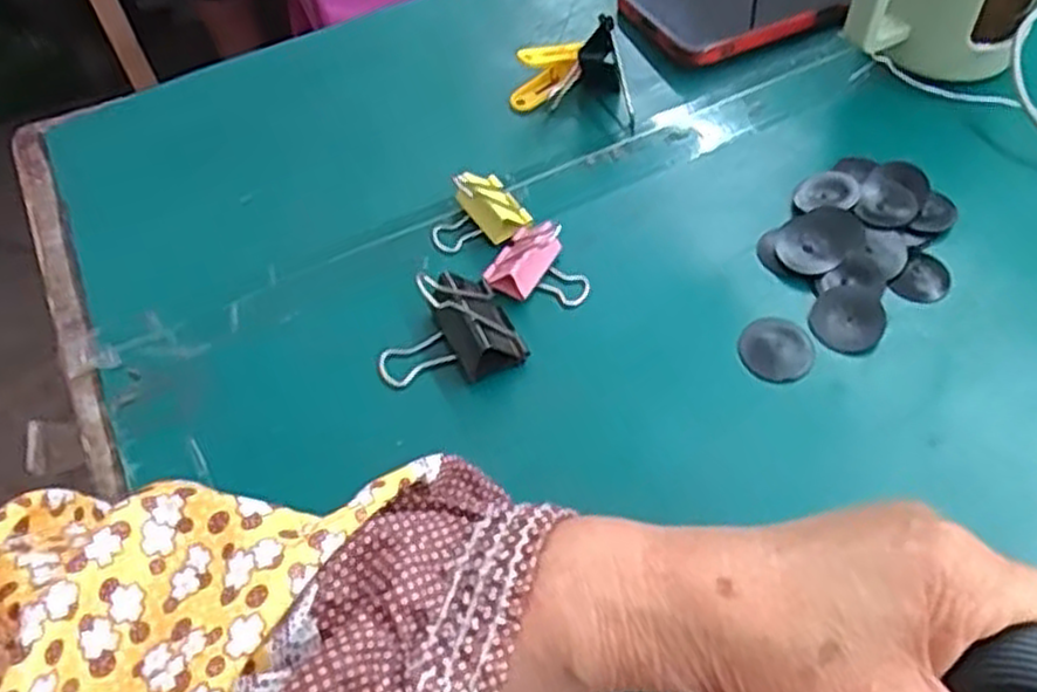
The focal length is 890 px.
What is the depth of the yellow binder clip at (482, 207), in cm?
37.9
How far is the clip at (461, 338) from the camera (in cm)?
33.3
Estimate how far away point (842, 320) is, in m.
0.352
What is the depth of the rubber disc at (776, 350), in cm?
34.6
